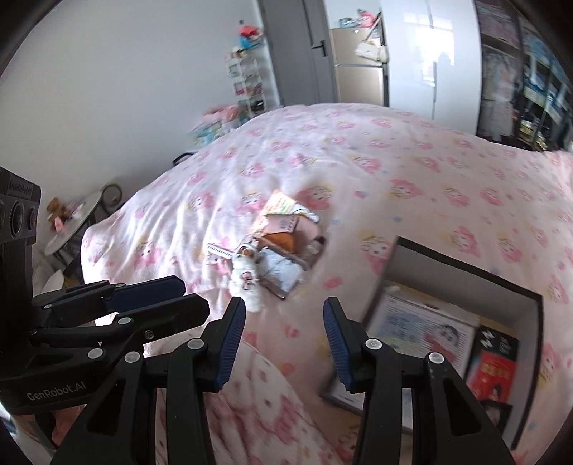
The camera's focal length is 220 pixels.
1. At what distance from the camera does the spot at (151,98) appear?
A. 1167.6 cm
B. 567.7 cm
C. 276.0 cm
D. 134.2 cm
D
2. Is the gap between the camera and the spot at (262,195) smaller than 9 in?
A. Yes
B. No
B
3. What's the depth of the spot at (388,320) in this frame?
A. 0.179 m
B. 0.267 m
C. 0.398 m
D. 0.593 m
B
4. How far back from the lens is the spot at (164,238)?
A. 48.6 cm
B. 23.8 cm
A
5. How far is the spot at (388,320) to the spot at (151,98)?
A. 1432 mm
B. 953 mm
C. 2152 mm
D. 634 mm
C
